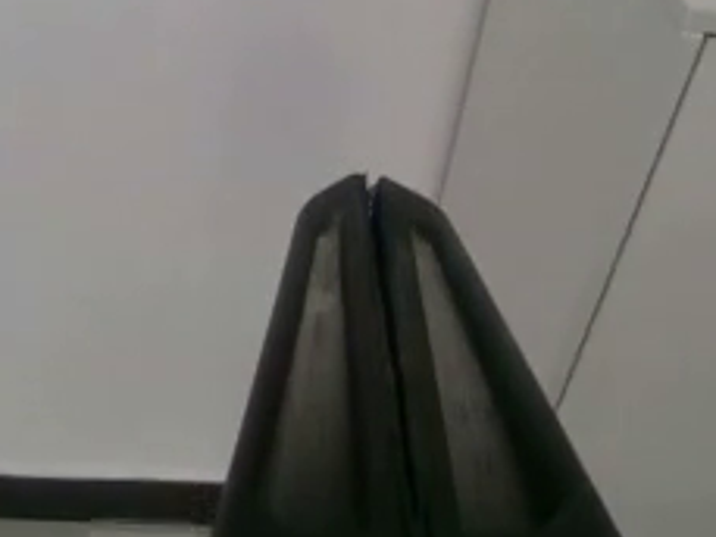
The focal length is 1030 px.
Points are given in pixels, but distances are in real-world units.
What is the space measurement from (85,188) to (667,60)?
0.477 meters

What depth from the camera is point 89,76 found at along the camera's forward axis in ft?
2.250

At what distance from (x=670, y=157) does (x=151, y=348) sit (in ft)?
1.848

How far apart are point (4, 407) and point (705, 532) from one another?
60.0 cm

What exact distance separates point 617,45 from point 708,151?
2.63 inches

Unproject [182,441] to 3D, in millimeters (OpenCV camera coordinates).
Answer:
(-167, 162, 959)

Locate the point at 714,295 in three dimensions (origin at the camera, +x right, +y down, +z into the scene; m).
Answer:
(0.156, 0.011, 0.463)

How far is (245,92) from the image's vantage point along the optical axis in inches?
27.71

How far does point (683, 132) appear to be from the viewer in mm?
399

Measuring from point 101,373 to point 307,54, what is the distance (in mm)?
363

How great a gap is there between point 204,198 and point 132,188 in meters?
0.054

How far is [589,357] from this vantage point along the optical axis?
482 millimetres

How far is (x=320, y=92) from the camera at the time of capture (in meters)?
0.709

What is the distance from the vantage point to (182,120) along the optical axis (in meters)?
0.716

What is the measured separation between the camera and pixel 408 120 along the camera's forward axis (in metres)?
0.732

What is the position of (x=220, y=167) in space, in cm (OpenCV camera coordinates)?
(-10.2, -7.5, 74.6)

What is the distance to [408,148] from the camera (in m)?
0.748

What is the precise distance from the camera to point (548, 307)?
52.4 cm
